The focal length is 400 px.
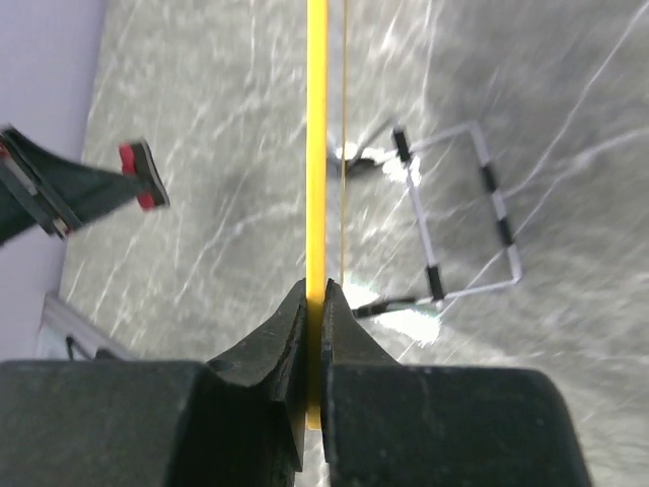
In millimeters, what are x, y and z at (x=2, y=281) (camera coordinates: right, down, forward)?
(-576, 70, 689)

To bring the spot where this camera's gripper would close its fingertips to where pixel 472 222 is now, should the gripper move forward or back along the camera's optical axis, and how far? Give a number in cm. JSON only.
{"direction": "forward", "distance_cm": 22.4}

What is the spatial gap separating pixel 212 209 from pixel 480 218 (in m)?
0.344

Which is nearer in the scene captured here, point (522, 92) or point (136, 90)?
point (522, 92)

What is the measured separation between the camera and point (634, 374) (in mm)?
314

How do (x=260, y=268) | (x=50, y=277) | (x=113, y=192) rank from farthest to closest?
(x=50, y=277) → (x=260, y=268) → (x=113, y=192)

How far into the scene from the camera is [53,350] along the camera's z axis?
74.8cm

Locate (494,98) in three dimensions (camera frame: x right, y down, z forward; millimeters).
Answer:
(148, -130, 362)

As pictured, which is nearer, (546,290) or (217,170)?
(546,290)

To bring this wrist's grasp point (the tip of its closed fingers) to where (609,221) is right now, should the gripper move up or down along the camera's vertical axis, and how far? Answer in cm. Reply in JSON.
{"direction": "up", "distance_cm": 3.5}

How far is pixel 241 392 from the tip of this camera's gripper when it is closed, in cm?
10.7

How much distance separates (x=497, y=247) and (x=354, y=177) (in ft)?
0.535

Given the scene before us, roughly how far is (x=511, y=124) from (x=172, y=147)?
0.451m

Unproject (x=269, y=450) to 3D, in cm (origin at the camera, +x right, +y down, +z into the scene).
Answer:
(-1.1, 3.5, 6.6)

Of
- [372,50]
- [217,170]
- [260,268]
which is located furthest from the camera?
[217,170]

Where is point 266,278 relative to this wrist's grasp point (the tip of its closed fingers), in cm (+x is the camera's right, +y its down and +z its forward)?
(-7.7, 2.7, 34.6)

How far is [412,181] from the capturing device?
15.80 inches

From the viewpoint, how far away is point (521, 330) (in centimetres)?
35.4

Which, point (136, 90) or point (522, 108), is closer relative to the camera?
point (522, 108)

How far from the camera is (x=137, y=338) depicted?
626 millimetres

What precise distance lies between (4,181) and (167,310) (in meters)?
0.311

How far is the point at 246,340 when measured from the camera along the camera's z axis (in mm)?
88

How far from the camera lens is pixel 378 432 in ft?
0.099

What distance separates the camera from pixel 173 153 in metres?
0.575

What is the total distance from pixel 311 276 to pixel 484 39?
34.6 cm

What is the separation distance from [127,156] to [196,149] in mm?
168

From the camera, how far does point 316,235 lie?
0.390 feet
